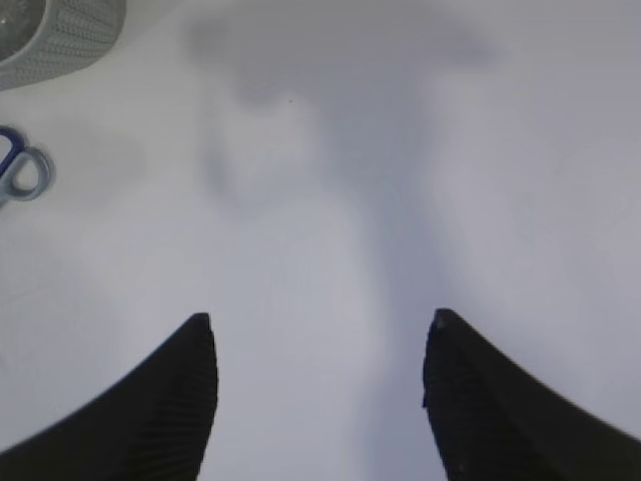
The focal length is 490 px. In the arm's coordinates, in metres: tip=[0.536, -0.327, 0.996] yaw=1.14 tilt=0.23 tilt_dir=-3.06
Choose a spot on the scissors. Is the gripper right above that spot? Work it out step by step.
Scissors: at (16, 154)
Where the gripper would land: (346, 193)
Gap right in the picture ≈ -0.211 m
Gap up in the picture ≈ 0.022 m
Picture right, in the arm's axes = (cos(yaw), sin(yaw)) = (cos(1.14), sin(1.14)) = (0.418, 0.909)
Picture up, in the arm's axes = (-sin(yaw), cos(yaw)) = (-0.909, 0.418)
Move = gap right × picture right + gap up × picture up = -0.211 × (0.418, 0.909) + 0.022 × (-0.909, 0.418) = (-0.108, -0.183) m
New position = tip + move = (0.536, -0.327) + (-0.108, -0.183) = (0.428, -0.510) m
Length of the move = √((-0.108)² + (-0.183)²) = 0.212 m
Lined up (within 0.02 m)? 0.212 ≥ 0.02, so no
